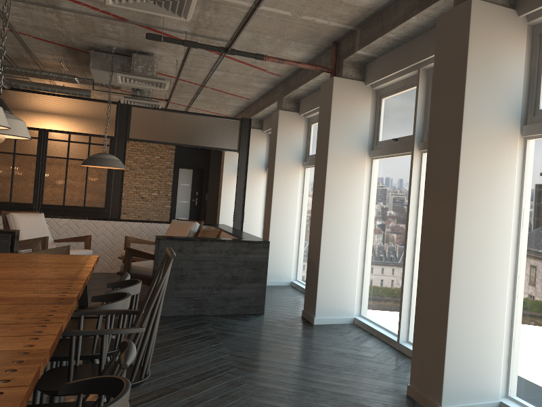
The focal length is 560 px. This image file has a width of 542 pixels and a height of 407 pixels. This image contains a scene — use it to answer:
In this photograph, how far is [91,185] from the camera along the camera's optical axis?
11.3 metres

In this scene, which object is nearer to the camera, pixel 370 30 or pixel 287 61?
pixel 370 30

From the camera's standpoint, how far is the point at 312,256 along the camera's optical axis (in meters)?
6.39

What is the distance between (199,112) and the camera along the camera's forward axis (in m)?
13.2

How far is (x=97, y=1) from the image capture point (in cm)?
614

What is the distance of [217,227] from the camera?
30.0 feet

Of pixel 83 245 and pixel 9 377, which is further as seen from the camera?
pixel 83 245

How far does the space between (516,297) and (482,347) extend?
412 mm

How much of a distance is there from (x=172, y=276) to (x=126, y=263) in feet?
2.95

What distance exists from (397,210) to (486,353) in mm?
2269

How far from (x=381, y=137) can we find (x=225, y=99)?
5525 mm

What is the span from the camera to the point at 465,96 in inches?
133

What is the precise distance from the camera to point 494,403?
3.46m

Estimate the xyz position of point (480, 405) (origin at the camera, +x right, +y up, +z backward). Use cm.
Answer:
(133, -132, -344)

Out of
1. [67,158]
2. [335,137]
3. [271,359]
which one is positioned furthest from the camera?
[67,158]

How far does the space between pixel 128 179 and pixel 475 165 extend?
1254 cm

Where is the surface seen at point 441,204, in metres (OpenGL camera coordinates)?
(1.10, 0.00, -3.58)

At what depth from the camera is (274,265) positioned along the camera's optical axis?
889 centimetres

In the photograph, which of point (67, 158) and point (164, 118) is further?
point (67, 158)

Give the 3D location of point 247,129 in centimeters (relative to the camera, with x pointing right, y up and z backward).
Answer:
(-38, 136, -1080)

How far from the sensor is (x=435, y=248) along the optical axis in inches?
142

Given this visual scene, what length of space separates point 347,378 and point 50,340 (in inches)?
104

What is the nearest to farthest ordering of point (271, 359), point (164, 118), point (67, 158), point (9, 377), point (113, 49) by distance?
point (9, 377)
point (271, 359)
point (113, 49)
point (164, 118)
point (67, 158)
